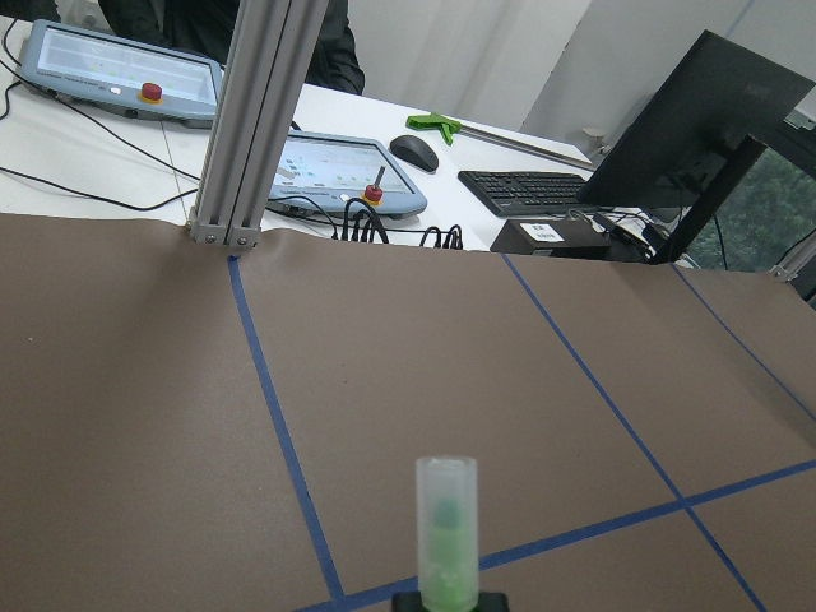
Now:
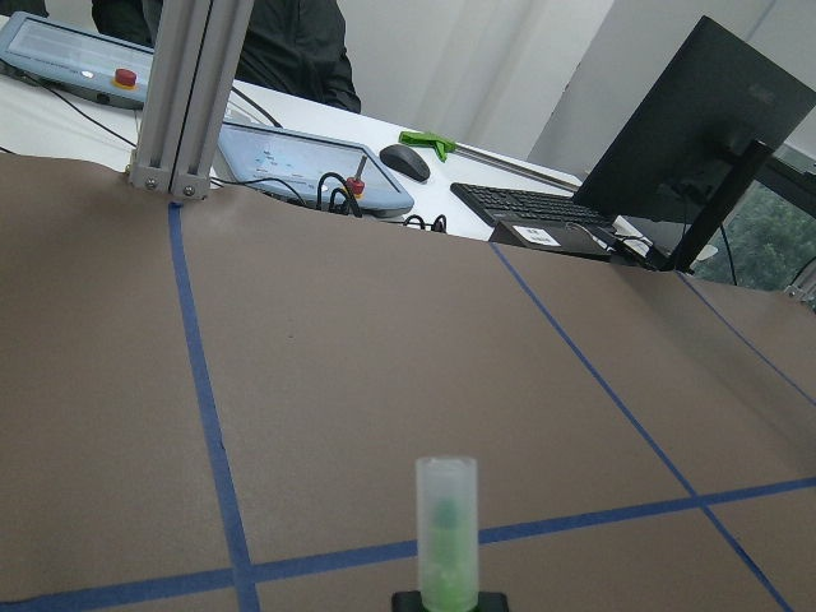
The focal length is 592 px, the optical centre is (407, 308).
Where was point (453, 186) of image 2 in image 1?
[460, 175]
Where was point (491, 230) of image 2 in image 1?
[499, 223]
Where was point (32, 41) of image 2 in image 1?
[57, 54]
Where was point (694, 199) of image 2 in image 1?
[689, 188]
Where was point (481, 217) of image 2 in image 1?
[488, 207]
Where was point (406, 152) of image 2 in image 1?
[415, 142]
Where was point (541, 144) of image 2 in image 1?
[540, 104]
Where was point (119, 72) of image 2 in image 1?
[145, 86]
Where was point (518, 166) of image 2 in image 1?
[520, 142]
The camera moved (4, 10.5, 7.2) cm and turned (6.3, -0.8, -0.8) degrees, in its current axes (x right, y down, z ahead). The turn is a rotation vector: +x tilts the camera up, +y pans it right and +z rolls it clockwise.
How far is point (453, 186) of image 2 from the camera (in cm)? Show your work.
Match in image 1: (460, 175)
Lens distortion: small
Without the rotation = (460, 175) rotated by (-6.3, 0.8, 0.8) degrees = (469, 243)
Shift in y = 243 − 186 = 57 px
Pixels from centre = 243 − 308 = -65 px
Depth = (focal length × move down − pixels from centre × move ahead) ÷ shift = (592 × 10.5 − (-65) × 7.2) ÷ 57 = (6216 − (-468)) ÷ 57 = 6684 ÷ 57 = 117.3 cm
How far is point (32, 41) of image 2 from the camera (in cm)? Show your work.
Match in image 1: (57, 54)
Lens distortion: small
Without the rotation = (57, 54) rotated by (-6.3, 0.8, 0.8) degrees = (85, 125)
Shift in y = 125 − 41 = 84 px
Pixels from centre = 125 − 308 = -183 px
Depth = (focal length × move down − pixels from centre × move ahead) ÷ shift = (592 × 10.5 − (-183) × 7.2) ÷ 84 = (6216 − (-1317.6)) ÷ 84 = 7533.6 ÷ 84 = 89.7 cm
